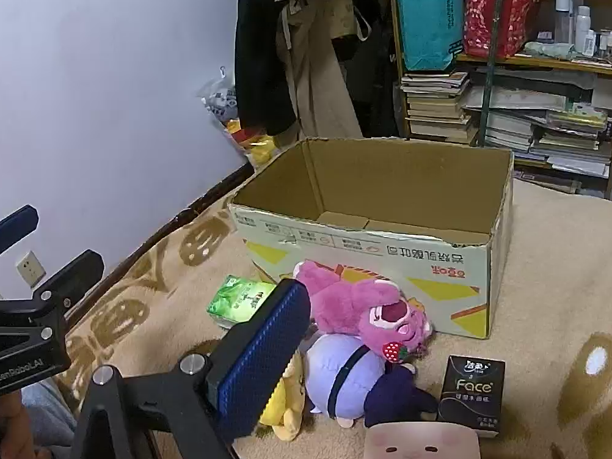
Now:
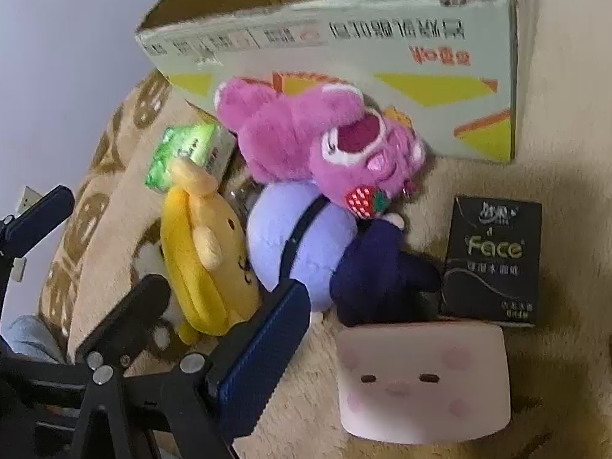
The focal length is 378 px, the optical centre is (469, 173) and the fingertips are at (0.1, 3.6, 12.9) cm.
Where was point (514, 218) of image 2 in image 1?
[487, 369]
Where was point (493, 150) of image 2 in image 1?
[474, 330]
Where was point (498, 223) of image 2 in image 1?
[476, 372]
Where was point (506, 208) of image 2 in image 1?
[481, 364]
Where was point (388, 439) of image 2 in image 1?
out of view
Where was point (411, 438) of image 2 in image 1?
out of view
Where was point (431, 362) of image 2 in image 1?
[433, 439]
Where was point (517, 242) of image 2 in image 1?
[488, 383]
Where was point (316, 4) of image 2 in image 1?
[381, 234]
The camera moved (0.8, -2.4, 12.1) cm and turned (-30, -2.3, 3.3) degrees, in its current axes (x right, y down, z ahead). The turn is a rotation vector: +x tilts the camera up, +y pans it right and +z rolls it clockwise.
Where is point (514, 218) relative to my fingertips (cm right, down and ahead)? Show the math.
In image 1: (487, 369)
Lens distortion: too large to triangulate
Estimated depth ≈ 19.0 cm
Right of the camera = (x − centre x) × depth ÷ focal length = (514 − 469) × 19.0 ÷ 378 = 2.3 cm
Down from the camera = (y − centre y) × depth ÷ focal length = (218 − 173) × 19.0 ÷ 378 = 2.3 cm
From the fingertips = (right, down, depth) − fingertips = (2.3, 2.3, 19.0) − (0.1, 3.6, 12.9) = (2.2, -1.3, 6.1) cm
Between the fingers? no
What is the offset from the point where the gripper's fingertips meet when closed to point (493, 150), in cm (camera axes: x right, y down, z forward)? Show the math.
In image 1: (474, 330)
Lens distortion: too large to triangulate
Estimated depth ≈ 20.7 cm
Right of the camera = (x − centre x) × depth ÷ focal length = (493 − 469) × 20.7 ÷ 378 = 1.3 cm
Down from the camera = (y − centre y) × depth ÷ focal length = (150 − 173) × 20.7 ÷ 378 = -1.3 cm
From the fingertips = (right, down, depth) − fingertips = (1.3, -1.3, 20.7) − (0.1, 3.6, 12.9) = (1.2, -4.9, 7.8) cm
Between the fingers? no
